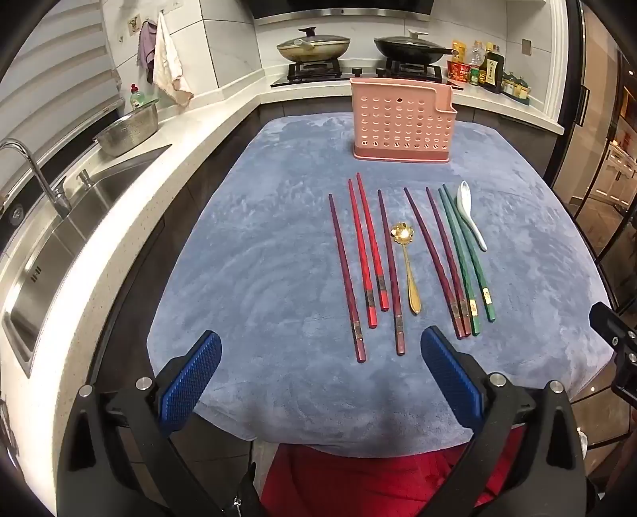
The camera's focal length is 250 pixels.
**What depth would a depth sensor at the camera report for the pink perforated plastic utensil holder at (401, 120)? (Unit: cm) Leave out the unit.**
34.4

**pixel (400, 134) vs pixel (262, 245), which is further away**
pixel (400, 134)

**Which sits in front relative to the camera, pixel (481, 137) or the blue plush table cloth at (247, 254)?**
blue plush table cloth at (247, 254)

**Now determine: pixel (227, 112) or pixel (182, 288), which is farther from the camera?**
pixel (227, 112)

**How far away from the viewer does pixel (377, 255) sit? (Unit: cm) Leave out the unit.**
27.6

